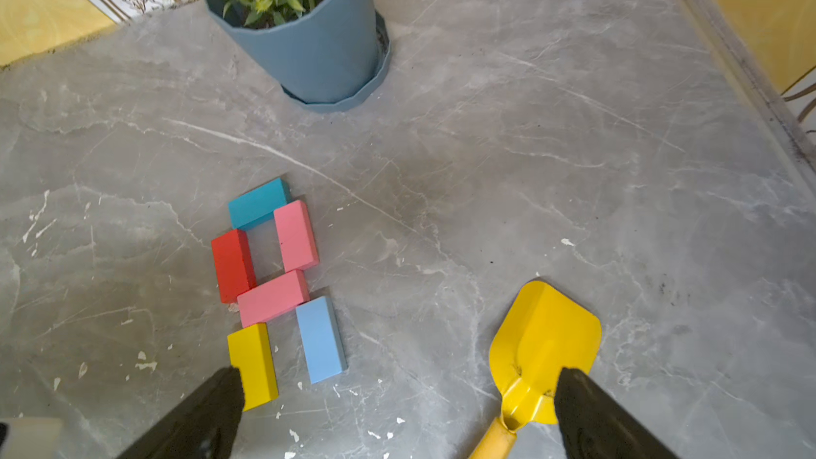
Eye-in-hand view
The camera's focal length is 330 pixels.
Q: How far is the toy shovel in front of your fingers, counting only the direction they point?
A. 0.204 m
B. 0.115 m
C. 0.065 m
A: B
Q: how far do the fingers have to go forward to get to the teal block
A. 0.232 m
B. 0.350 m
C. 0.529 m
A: A
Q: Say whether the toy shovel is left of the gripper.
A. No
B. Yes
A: A
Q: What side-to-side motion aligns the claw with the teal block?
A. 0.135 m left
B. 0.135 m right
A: A
